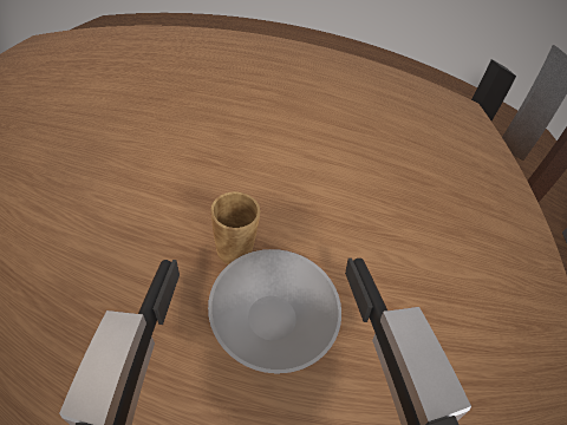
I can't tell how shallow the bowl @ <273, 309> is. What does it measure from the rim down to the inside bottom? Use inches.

1.0

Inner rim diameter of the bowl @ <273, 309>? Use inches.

3.5

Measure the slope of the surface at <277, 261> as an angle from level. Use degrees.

49

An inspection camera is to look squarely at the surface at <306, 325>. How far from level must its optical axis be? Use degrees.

51

